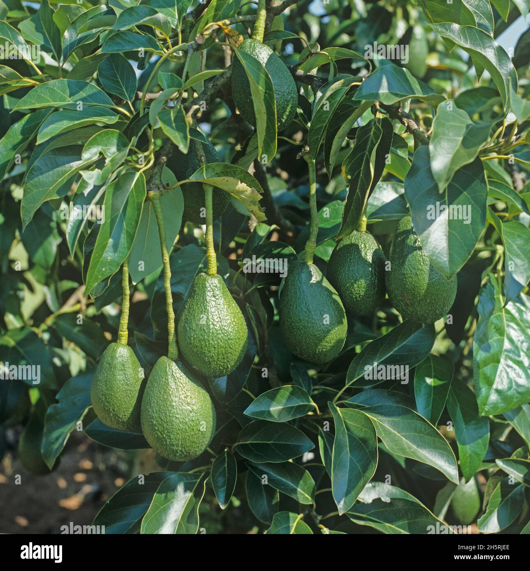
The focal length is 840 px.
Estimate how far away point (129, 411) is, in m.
0.828
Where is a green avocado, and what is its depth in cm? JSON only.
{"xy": [416, 279], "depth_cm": 83.3}
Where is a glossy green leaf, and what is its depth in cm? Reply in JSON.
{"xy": [447, 211], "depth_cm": 74.4}
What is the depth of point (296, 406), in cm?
91.1
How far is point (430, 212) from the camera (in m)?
0.741
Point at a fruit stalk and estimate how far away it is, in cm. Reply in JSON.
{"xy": [165, 274], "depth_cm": 80.9}
